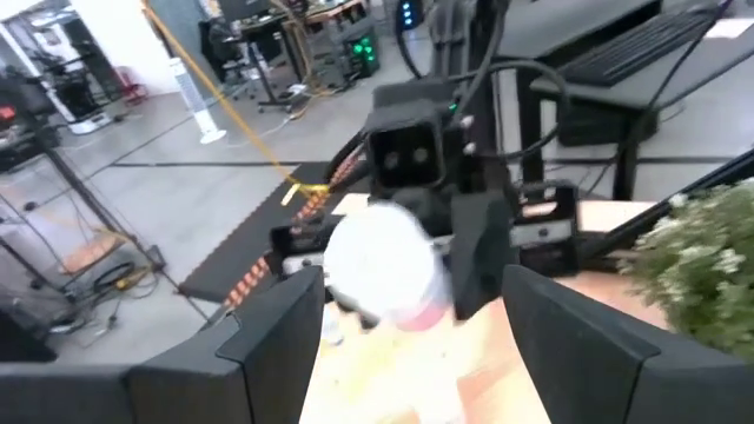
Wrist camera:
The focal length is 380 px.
[request] fingertips to the potted plant, forward component along the gripper's pointing direction only?
[reply] About 20.8 centimeters
[request] Need the left-right offset of the potted plant wrt the fingertips.
[reply] Right 26.9 centimeters
